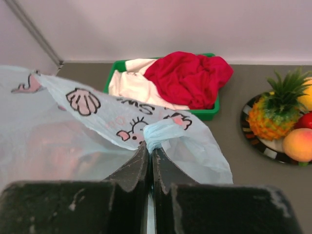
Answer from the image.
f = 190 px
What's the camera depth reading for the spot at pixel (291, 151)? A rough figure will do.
42 cm
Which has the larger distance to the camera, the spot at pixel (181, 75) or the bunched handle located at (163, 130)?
The spot at pixel (181, 75)
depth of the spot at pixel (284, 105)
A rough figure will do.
39 cm
